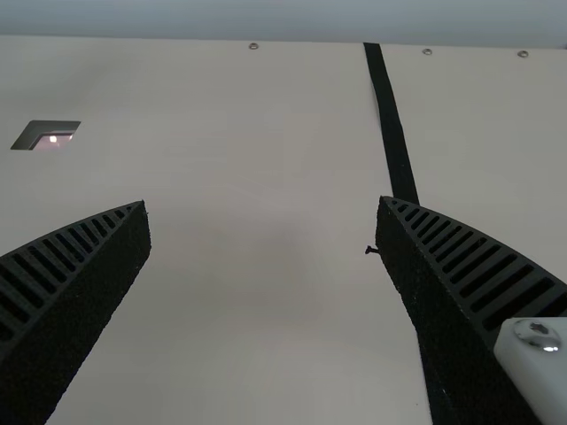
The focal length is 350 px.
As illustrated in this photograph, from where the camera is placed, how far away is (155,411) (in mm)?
229

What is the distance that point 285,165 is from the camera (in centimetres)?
36.3

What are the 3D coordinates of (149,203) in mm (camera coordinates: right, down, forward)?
(-129, -9, 333)

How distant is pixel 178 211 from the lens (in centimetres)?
32.7

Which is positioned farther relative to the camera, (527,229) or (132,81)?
(132,81)

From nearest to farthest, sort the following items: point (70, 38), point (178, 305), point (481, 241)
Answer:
point (481, 241)
point (178, 305)
point (70, 38)

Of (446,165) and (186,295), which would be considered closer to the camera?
(186,295)

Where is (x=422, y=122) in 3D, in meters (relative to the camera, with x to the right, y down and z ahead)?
(0.161, -0.105, 0.405)

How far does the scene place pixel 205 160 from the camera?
368 millimetres

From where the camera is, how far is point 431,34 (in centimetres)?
54.2

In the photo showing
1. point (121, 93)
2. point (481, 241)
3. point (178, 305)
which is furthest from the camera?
point (121, 93)

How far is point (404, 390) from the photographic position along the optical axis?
23.8 cm

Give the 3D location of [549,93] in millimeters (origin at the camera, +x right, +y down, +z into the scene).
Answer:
(342, -153, 444)

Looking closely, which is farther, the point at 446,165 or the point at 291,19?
the point at 291,19

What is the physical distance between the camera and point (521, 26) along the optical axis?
20.73 inches

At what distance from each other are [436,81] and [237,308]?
0.388m

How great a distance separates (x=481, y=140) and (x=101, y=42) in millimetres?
546

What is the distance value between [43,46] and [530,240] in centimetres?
67.3

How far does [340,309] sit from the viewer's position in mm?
272

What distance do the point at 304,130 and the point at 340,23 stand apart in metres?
0.254

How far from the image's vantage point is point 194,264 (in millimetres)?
295

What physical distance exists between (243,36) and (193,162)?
0.301 meters

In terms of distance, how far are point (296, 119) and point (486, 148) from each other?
0.704 ft
